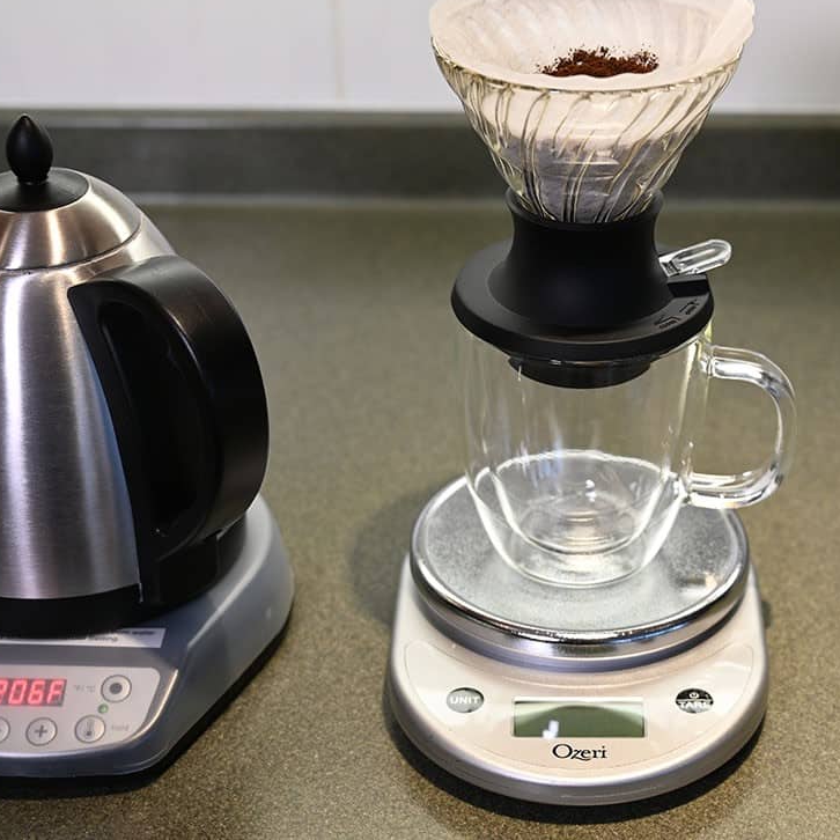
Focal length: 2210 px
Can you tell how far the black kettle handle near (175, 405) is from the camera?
about 86.2 cm
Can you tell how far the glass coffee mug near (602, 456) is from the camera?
about 96.7 cm
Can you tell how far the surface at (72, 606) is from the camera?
about 88.3 cm
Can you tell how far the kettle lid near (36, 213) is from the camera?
about 85.7 cm
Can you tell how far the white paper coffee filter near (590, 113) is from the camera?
about 82.1 cm
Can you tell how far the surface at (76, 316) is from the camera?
about 84.1 cm
